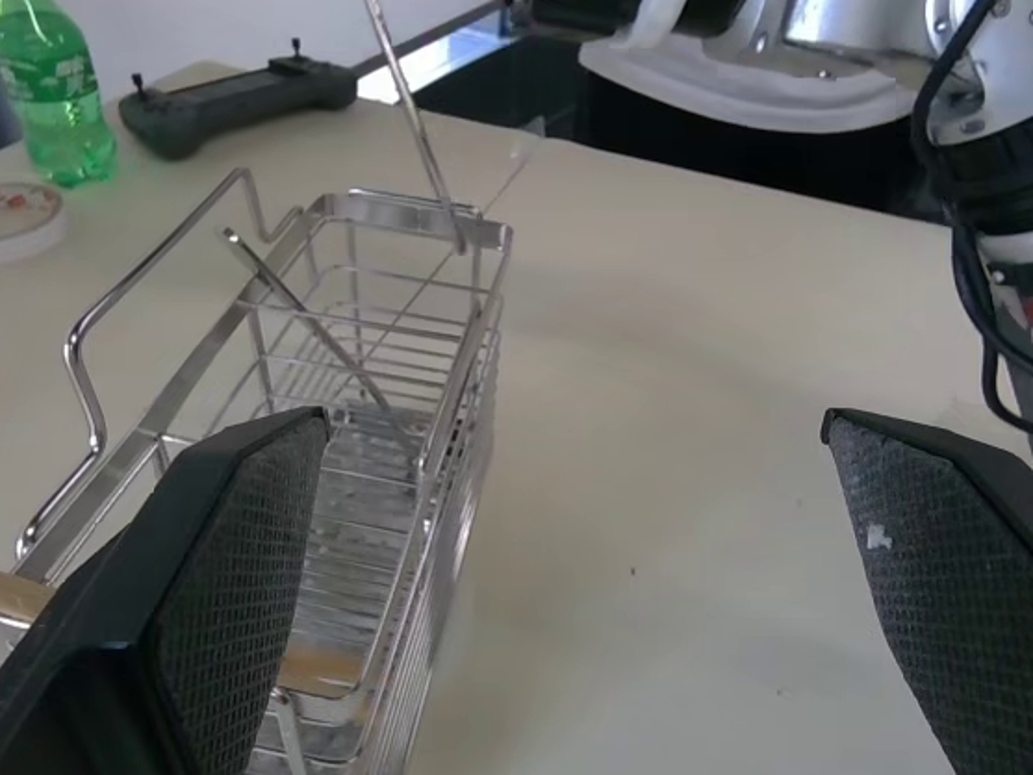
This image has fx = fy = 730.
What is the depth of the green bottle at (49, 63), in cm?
50.9
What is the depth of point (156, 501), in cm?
6.9
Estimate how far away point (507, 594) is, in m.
0.32
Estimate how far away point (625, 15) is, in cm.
20.7
